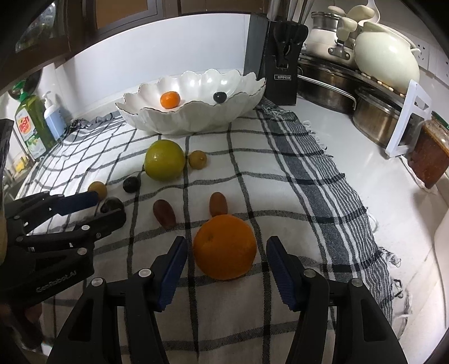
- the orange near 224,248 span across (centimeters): 4
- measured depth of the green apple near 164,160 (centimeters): 17
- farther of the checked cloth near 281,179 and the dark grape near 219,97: dark grape
